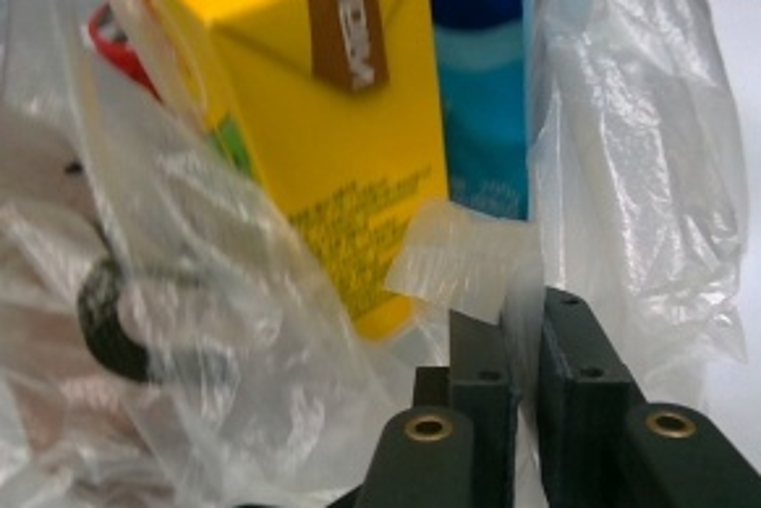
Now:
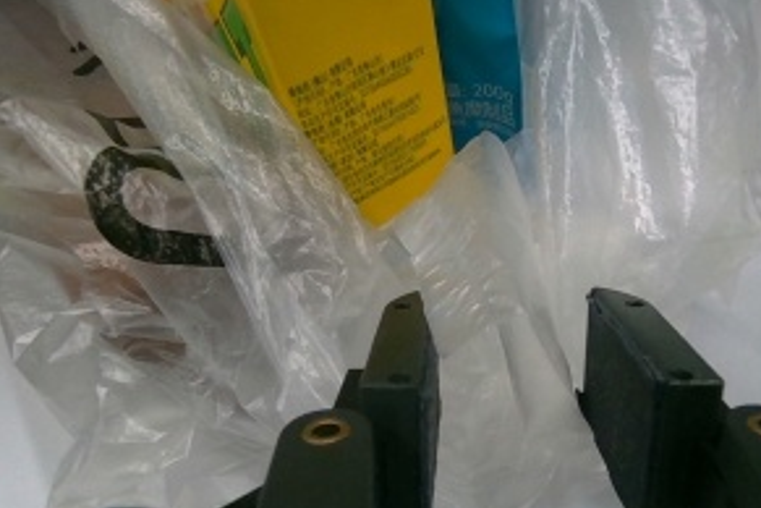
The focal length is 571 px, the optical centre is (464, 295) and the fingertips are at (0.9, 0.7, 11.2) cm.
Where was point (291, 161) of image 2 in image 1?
[290, 272]
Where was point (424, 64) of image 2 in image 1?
[431, 181]
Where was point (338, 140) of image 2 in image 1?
[337, 262]
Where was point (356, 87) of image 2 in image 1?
[359, 210]
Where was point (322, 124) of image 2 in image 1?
[322, 249]
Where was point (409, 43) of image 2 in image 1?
[416, 162]
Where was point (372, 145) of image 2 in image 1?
[372, 264]
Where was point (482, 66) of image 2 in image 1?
[489, 165]
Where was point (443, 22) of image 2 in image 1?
[451, 125]
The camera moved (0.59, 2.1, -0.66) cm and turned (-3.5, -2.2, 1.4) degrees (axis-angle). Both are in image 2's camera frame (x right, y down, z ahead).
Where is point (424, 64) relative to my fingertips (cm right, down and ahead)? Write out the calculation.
Match in image 1: (431, 181)
Lens distortion: small
Corrected for the turn = (431, 181) rotated by (3.5, 2.2, -1.4) degrees = (449, 145)
Shift in y = 145 - 64 = 81 px
Pixels from centre = 145 - 295 = -150 px
Depth = (focal length * move down - pixels from centre * move ahead) / shift = (571 * 2.1 - (-150) * (-0.66)) / 81 = (1199.1 - 99) / 81 = 1100.1 / 81 = 13.6 cm
Right of the camera = (x - centre x) * depth / focal length = (424 - 464) * 13.6 / 571 = -1.0 cm
Down from the camera = (y - centre y) * depth / focal length = (64 - 295) * 13.6 / 571 = -5.5 cm
Offset = (right, down, depth) - fingertips = (-1.0, -5.5, 13.6) - (0.9, 0.7, 11.2) = (-1.9, -6.2, 2.4) cm
Between the fingers? no
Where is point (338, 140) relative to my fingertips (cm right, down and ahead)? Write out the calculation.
Match in image 1: (337, 262)
Lens distortion: small
Corrected for the turn = (337, 262) rotated by (3.5, 2.2, -1.4) degrees = (358, 230)
Shift in y = 230 - 140 = 90 px
Pixels from centre = 230 - 295 = -65 px
Depth = (focal length * move down - pixels from centre * move ahead) / shift = (571 * 2.1 - (-65) * (-0.66)) / 90 = (1199.1 - 42.9) / 90 = 1156.2 / 90 = 12.8 cm
Right of the camera = (x - centre x) * depth / focal length = (338 - 464) * 12.8 / 571 = -2.8 cm
Down from the camera = (y - centre y) * depth / focal length = (140 - 295) * 12.8 / 571 = -3.5 cm
Offset = (right, down, depth) - fingertips = (-2.8, -3.5, 12.8) - (0.9, 0.7, 11.2) = (-3.7, -4.2, 1.6) cm
Between the fingers? no
